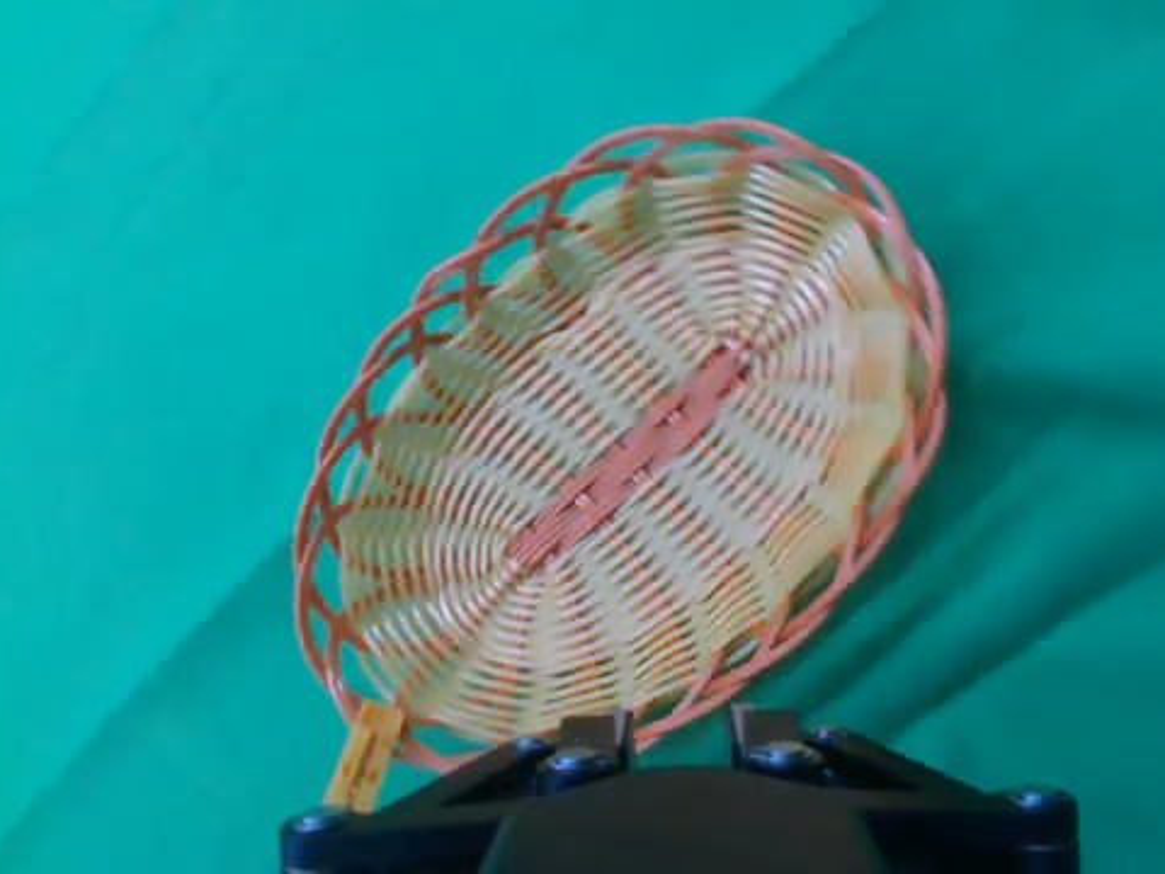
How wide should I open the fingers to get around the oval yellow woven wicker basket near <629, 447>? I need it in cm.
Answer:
21.2 cm
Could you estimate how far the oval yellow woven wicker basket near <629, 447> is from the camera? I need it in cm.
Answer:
33.6 cm
